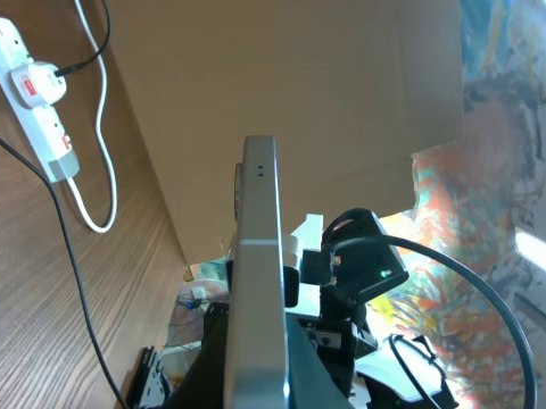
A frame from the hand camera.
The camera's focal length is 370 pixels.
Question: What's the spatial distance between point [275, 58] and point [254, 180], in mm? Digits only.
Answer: 813

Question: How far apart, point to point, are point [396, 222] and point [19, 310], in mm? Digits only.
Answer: 2551

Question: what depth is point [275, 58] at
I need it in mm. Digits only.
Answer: 846

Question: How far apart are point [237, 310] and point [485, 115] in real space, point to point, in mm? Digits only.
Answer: 2802

